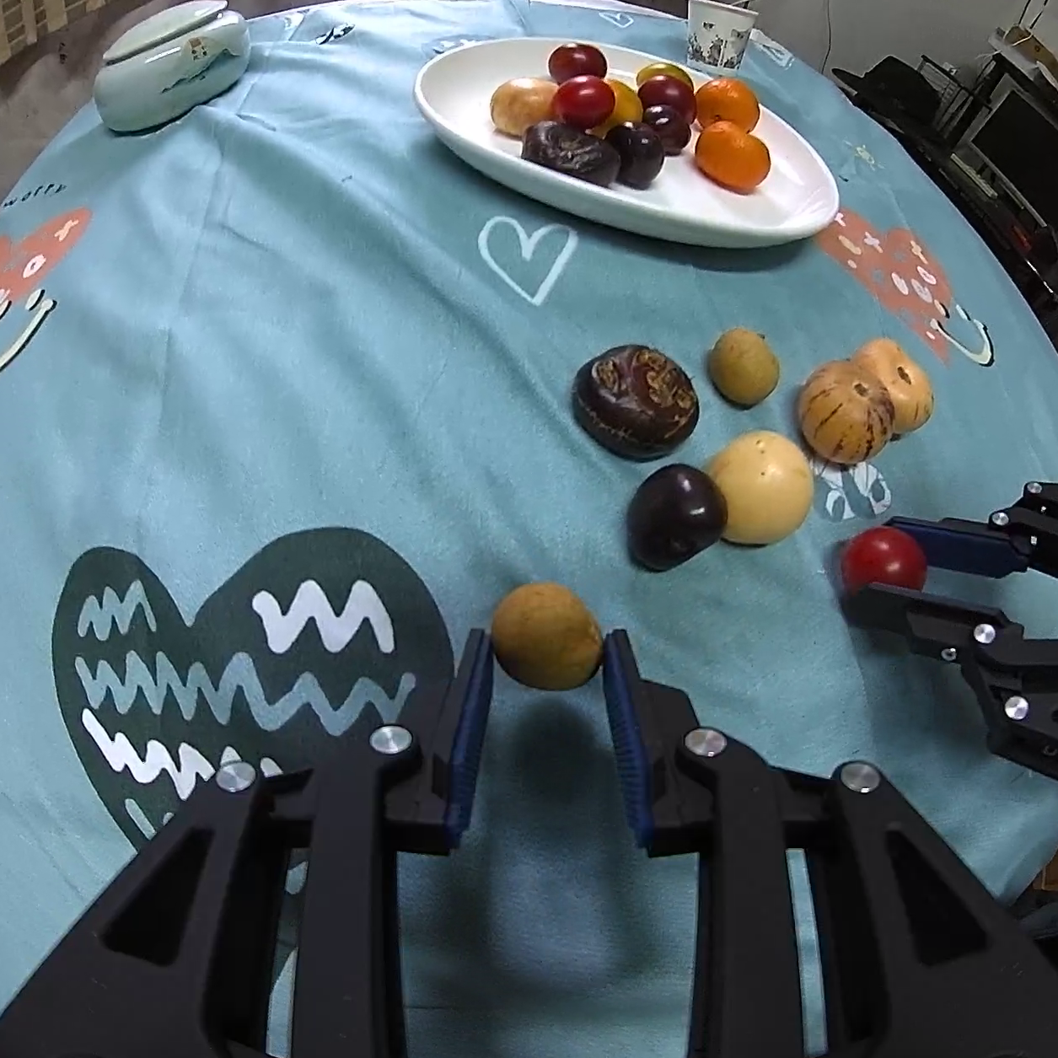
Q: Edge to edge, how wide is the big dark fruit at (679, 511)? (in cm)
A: Just about 3.1 cm.
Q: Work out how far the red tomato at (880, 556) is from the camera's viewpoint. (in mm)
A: The camera is 146 mm from the red tomato at (880, 556).
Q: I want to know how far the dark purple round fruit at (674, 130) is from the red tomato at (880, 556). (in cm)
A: Roughly 25.3 cm.
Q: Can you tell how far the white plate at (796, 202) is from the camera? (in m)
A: It's roughly 0.244 m from the lens.
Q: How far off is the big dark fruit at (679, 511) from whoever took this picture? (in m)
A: The camera is 0.142 m from the big dark fruit at (679, 511).
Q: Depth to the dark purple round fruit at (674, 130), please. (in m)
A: The dark purple round fruit at (674, 130) sits about 0.233 m away.
